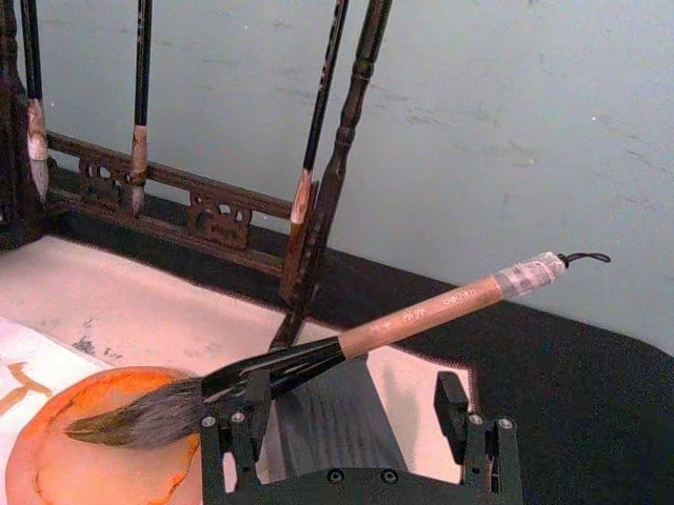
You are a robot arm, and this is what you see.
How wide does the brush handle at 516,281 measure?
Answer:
About 0.013 m
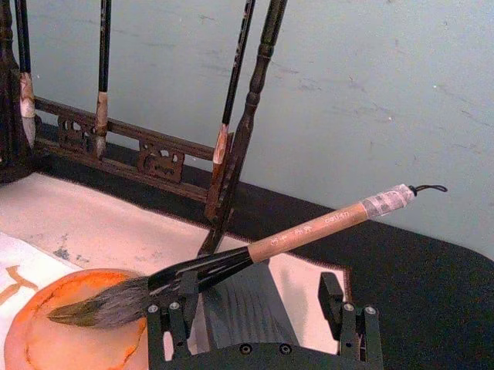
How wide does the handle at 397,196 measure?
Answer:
About 0.013 m
